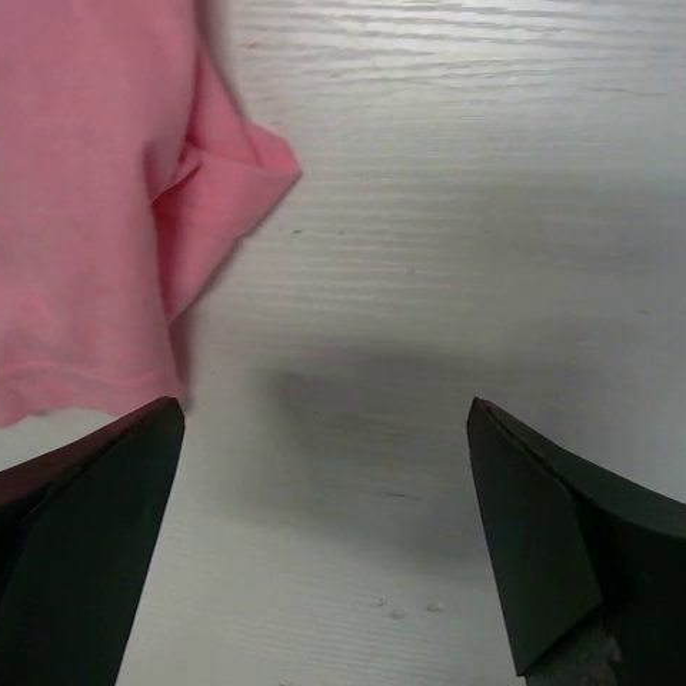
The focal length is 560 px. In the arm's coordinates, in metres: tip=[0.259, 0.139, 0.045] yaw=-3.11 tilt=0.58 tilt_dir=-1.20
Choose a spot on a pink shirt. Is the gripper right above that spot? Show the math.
Pink shirt: pixel (79, 170)
Spot straight below the gripper: (351, 366)
Offset right in the picture: about -0.068 m
Offset up in the picture: about 0.061 m
Picture right, in the arm's axes = (cos(yaw), sin(yaw)) = (cos(-3.11), sin(-3.11)) = (-1.000, -0.032)
Picture up, in the arm's axes = (-sin(yaw), cos(yaw)) = (0.032, -1.000)
Move = offset right * picture right + offset up * picture up = -0.068 * (-1.000, -0.032) + 0.061 * (0.032, -1.000) = (0.070, -0.059) m
Target = tip + move = (0.259, 0.139) + (0.070, -0.059) = (0.329, 0.080) m
Distance to move = sqrt(0.070^2 + (-0.059)^2) = 0.092 m
Lined up (within 0.02 m)? 0.092 >= 0.02, so no
